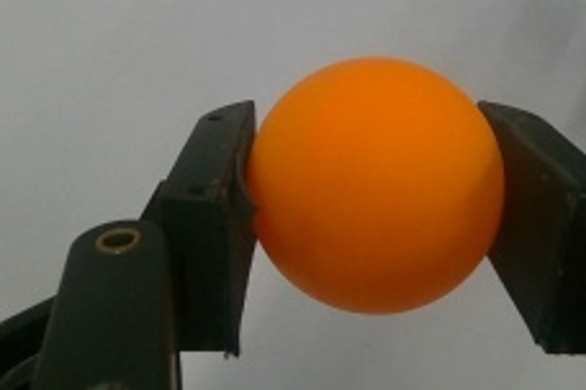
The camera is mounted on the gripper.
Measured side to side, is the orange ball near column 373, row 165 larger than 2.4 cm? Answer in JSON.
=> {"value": true}
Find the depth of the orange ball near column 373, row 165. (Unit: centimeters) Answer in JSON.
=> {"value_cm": 8.3}
